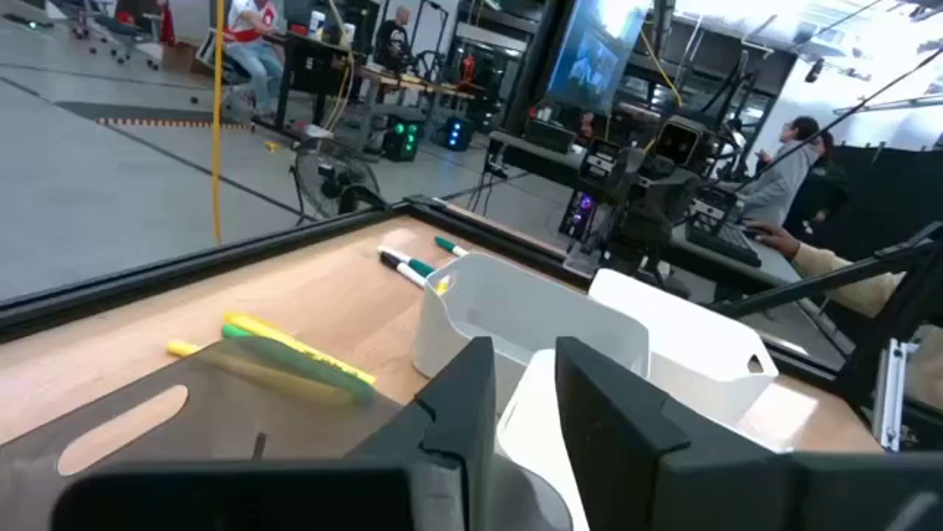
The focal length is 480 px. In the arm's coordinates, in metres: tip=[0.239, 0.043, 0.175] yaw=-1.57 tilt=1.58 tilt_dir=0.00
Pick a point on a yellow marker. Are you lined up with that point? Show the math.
Yellow marker: at (260, 329)
Where the gripper would land, going straight down: below the picture
Offset right in the picture ~ -0.138 m
Offset up in the picture ~ 0.249 m
Picture right, in the arm's axes = (cos(yaw), sin(yaw)) = (cos(-1.57), sin(-1.57)) = (0.001, -1.000)
Picture up, in the arm's axes = (-sin(yaw), cos(yaw)) = (1.000, 0.001)
Move = offset right * picture right + offset up * picture up = -0.138 * (0.001, -1.000) + 0.249 * (1.000, 0.001) = (0.249, 0.138) m
Goal = tip + move = (0.239, 0.043) + (0.249, 0.138) = (0.488, 0.181) m
Length of the move = sqrt(0.249**2 + 0.138**2) = 0.285 m
Lined up (within 0.02 m)? 0.285 >= 0.02, so no
